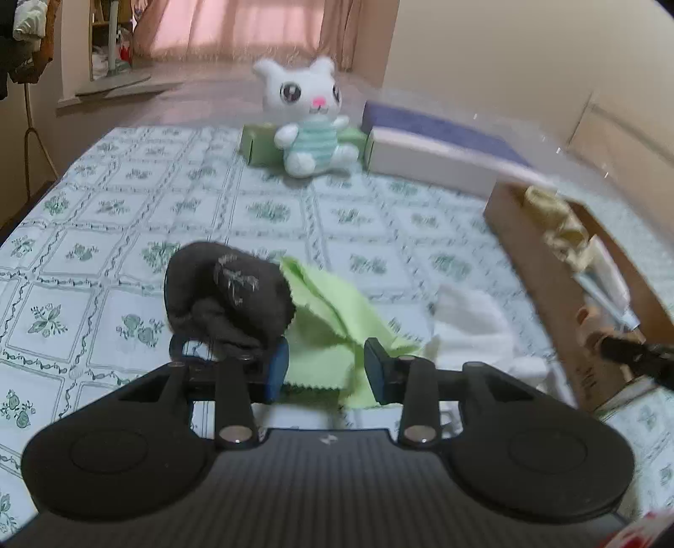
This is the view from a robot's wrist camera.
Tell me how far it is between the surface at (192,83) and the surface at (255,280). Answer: around 102.8cm
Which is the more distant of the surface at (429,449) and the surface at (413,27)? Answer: the surface at (413,27)
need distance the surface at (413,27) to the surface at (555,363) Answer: around 128.4cm
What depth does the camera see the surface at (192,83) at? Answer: around 87.0cm
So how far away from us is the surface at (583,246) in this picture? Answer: around 29.7cm
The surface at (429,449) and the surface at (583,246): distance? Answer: around 38.8cm
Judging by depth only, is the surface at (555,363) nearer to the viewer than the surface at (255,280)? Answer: no
